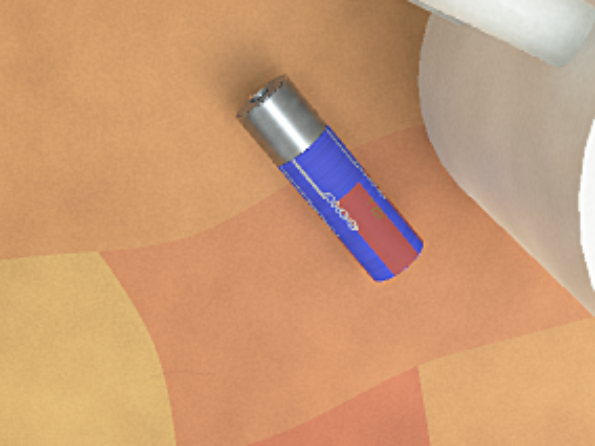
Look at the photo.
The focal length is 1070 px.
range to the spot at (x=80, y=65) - 9.3 inches
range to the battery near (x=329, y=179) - 9.3 inches
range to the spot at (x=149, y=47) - 9.3 inches
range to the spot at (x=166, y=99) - 9.4 inches
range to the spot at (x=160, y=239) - 9.8 inches
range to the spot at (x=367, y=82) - 9.6 inches
